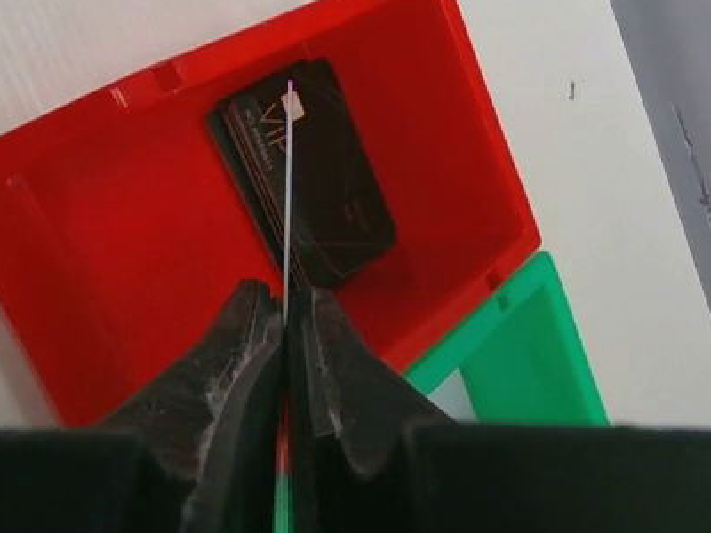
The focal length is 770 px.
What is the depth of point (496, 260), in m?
0.280
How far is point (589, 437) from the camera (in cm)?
3.3
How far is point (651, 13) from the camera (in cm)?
50.2
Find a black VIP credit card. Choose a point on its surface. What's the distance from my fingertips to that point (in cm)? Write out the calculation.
Where the fingertips would meet: pixel (283, 292), depth: about 14.9 cm
Black VIP credit card: pixel (342, 217), depth: about 32.0 cm
Forward = object depth - fingertip depth = 32.0 - 14.9 = 17.1 cm
Right of the fingertips: about 2.2 cm
Down from the fingertips: about -1.0 cm
Distance = sqrt(forward^2 + right^2 + down^2) = sqrt(17.1^2 + 2.2^2 + (-1.0)^2) = 17.3 cm
